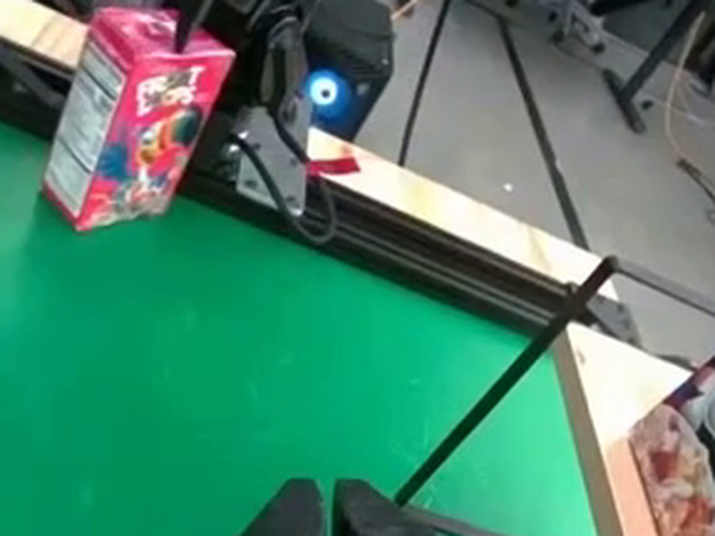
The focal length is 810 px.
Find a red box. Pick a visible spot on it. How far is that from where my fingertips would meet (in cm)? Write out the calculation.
Where the fingertips would meet: at (344, 523), depth ≈ 10.9 cm
Red box: at (147, 88), depth ≈ 43.0 cm
Forward = object depth − fingertip depth = 43.0 − 10.9 = 32.1 cm
Right of the fingertips ≈ -7.4 cm
Down from the fingertips ≈ -17.7 cm
Straight-line distance = √(forward² + right² + down²) = √(32.1² + (-7.4)² + (-17.7)²) = 37.4 cm
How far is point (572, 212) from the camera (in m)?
3.048
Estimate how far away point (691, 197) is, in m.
3.750
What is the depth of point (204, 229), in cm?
54.1
